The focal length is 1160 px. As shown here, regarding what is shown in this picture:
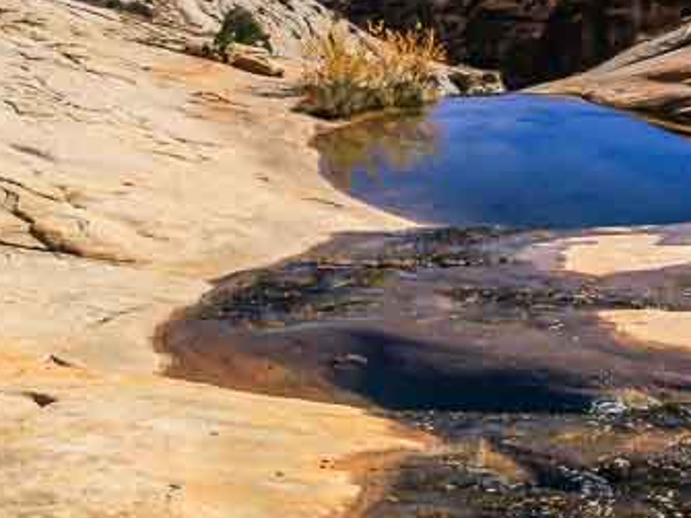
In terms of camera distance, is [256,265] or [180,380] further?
[256,265]

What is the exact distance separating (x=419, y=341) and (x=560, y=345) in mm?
972

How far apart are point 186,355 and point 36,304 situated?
1.38 metres

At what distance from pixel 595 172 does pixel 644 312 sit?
7.00m

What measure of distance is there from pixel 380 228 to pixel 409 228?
0.31m

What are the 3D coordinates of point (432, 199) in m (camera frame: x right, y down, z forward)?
(1.05, -0.73, 14.05)

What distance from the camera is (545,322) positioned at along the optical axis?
8.23 m

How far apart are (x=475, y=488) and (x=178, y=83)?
12.4 m

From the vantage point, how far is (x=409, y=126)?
59.0ft

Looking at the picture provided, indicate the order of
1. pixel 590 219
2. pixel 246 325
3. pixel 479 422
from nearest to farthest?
1. pixel 479 422
2. pixel 246 325
3. pixel 590 219

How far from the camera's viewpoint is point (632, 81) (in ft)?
69.6

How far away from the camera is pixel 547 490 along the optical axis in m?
5.48

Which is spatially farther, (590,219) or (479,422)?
(590,219)

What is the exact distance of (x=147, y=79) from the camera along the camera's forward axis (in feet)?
54.6

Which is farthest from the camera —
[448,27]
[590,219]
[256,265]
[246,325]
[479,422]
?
[448,27]

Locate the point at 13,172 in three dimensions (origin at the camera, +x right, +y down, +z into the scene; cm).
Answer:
(-324, -85, 1132)

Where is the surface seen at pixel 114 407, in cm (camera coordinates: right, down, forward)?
(-124, 80, 625)

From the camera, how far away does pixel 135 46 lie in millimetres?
18544

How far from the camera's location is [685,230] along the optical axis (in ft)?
34.7

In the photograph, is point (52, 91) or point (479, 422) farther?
point (52, 91)

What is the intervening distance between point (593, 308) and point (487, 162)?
24.1 ft

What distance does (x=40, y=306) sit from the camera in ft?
28.3

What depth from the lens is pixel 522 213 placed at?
1351 cm
